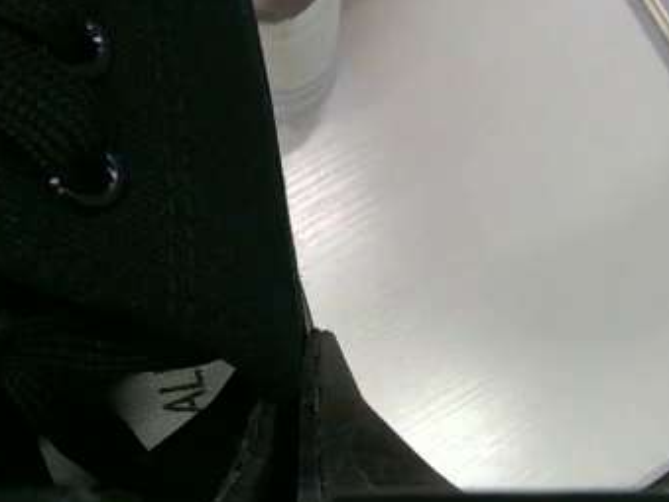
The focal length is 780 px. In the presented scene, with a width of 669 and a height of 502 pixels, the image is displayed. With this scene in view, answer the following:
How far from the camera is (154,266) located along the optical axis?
0.350 ft

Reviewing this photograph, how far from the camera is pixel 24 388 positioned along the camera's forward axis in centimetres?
10.9

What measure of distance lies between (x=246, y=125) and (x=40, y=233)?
0.033 metres

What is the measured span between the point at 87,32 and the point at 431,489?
7.4 centimetres

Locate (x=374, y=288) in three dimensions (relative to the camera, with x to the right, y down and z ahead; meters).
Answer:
(0.020, 0.018, 0.384)

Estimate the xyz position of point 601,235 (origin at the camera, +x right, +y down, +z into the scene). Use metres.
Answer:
(0.137, -0.008, 0.402)

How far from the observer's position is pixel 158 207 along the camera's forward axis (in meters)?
0.108

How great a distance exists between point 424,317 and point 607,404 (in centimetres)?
10.3

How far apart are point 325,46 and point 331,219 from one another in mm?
96

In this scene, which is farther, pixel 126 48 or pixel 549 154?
pixel 549 154

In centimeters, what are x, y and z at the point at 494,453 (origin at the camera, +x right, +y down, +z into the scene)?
(7.8, 9.9, 38.1)

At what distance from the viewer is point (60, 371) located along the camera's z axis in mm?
110

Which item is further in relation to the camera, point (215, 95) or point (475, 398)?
point (475, 398)

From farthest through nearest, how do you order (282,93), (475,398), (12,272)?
(475,398) → (282,93) → (12,272)

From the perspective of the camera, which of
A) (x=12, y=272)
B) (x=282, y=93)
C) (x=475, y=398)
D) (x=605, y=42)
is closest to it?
(x=12, y=272)

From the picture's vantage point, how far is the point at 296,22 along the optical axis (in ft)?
0.939

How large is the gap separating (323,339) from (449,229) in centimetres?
26.1

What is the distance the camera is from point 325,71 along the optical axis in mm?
335

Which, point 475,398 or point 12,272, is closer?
point 12,272

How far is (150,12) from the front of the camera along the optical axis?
0.356ft

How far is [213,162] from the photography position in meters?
0.111

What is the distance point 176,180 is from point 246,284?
18 millimetres

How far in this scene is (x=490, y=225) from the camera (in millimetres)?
395
